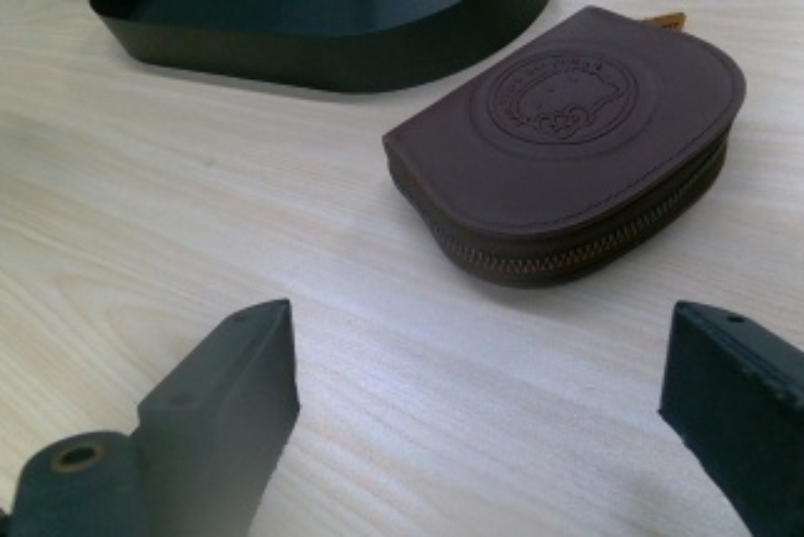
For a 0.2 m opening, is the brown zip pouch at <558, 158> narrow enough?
Yes.
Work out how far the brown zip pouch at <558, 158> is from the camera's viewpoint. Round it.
16 cm.
